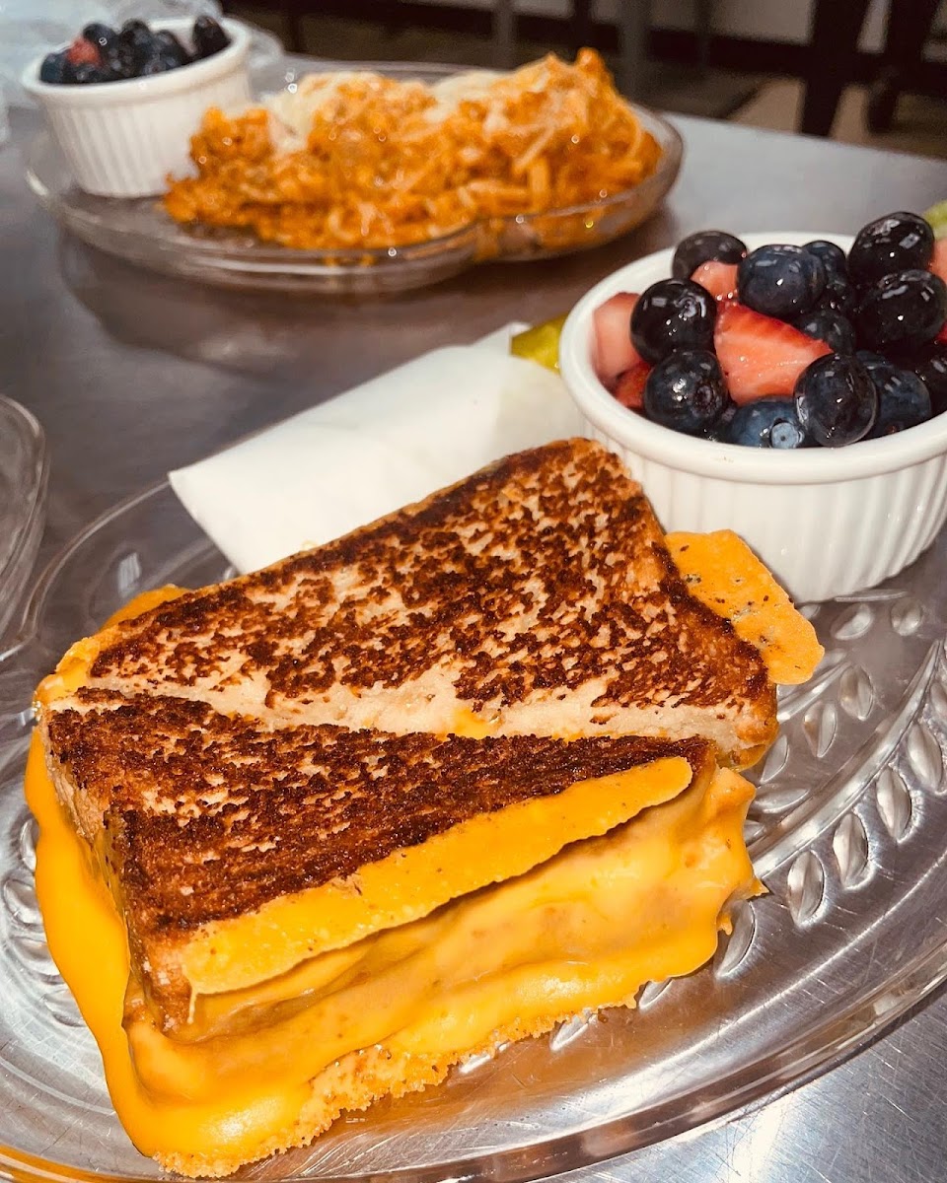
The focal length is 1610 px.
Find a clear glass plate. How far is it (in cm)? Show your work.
Position in the image: (338, 270)
Endpoints: (69, 227), (656, 208)
Span in pixels = sqrt((656 - 69)^2 + (227 - 208)^2) = 587 px
True span: about 19.2 cm
Distance = focal length * true span / span in pixels = 1610 * 19.2 / 587 = 52.7 cm
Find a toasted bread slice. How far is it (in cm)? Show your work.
Position in the image: (464, 622)
Endpoints: (73, 646), (718, 616)
Span in pixels = sqrt((718 - 73)^2 + (646 - 616)^2) = 646 px
True span: about 13.8 cm
Distance = focal length * true span / span in pixels = 1610 * 13.8 / 646 = 34.4 cm
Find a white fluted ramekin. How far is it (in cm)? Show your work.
Position in the image: (142, 114)
Endpoints: (64, 153), (244, 67)
Span in pixels = sqrt((244 - 64)^2 + (153 - 67)^2) = 199 px
True span: about 6.9 cm
Distance = focal length * true span / span in pixels = 1610 * 6.9 / 199 = 55.8 cm
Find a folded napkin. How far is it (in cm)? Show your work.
Position in the image: (375, 450)
Endpoints: (197, 521), (556, 375)
Span in pixels = sqrt((556 - 197)^2 + (521 - 375)^2) = 388 px
True span: about 9.8 cm
Distance = focal length * true span / span in pixels = 1610 * 9.8 / 388 = 40.7 cm
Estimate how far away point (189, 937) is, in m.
0.291
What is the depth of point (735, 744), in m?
0.324
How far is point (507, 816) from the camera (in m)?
0.302
